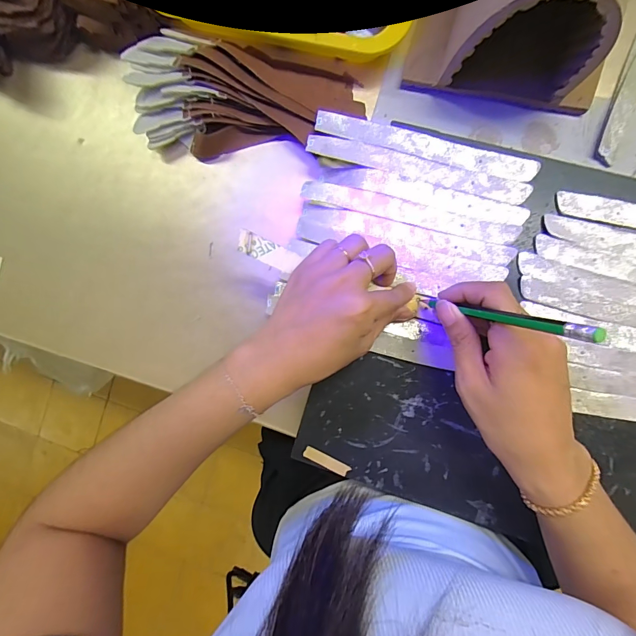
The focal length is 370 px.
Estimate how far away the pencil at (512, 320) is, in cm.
23.1
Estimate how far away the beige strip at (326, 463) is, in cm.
32.2
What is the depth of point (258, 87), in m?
0.339
